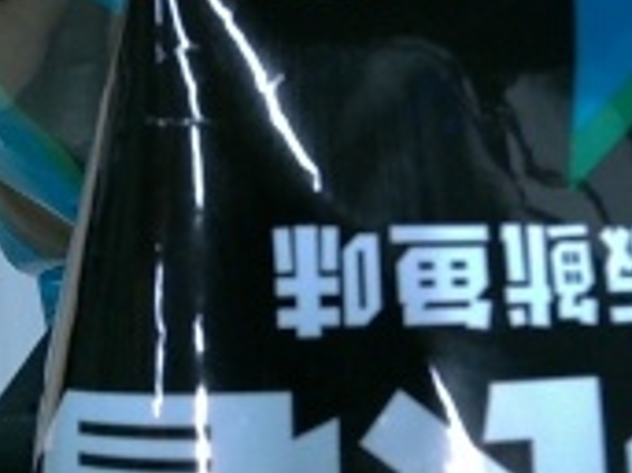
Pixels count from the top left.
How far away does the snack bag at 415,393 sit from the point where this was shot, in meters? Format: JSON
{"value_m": 0.060}
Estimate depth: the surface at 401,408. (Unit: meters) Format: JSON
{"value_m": 0.060}
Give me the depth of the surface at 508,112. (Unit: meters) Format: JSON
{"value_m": 0.064}
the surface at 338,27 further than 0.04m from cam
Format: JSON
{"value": true}
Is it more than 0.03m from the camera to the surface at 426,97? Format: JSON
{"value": true}
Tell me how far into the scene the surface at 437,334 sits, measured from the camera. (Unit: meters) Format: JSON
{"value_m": 0.061}
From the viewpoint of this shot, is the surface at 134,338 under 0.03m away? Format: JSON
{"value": false}
